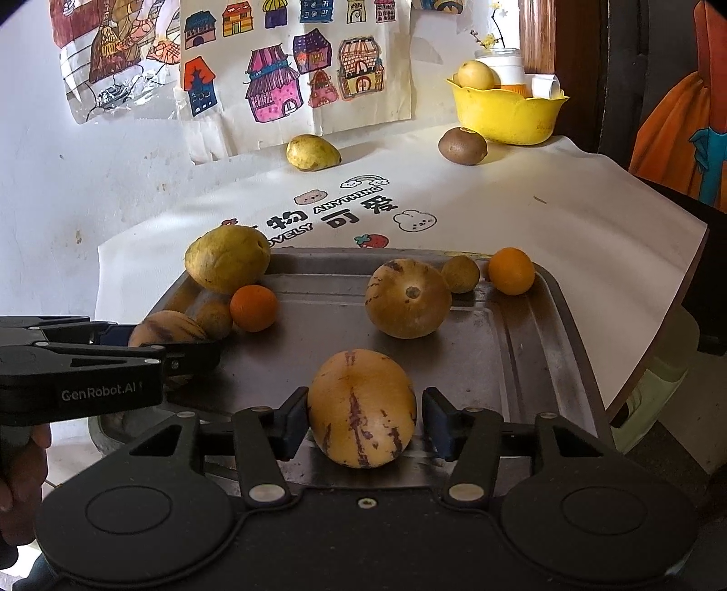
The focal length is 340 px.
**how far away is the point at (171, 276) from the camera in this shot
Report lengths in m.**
0.30 m

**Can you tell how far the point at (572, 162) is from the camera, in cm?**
42 cm

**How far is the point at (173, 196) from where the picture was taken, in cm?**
40 cm

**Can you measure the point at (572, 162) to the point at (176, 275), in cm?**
56 cm

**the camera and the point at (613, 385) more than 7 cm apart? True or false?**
True

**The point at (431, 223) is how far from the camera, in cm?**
31 cm

